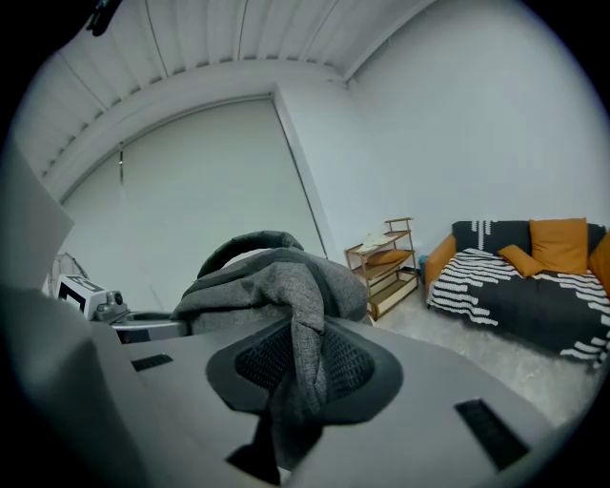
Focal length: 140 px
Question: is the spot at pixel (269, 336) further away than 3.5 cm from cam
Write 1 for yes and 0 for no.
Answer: 1

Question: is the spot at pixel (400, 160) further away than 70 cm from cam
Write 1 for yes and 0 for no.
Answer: 1

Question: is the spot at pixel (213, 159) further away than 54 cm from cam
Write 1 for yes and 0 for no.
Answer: 1

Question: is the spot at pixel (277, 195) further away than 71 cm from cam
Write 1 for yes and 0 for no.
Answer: 1

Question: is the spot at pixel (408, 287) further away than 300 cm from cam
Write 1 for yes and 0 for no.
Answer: 0

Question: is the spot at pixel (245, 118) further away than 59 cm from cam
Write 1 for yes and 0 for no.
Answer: 1

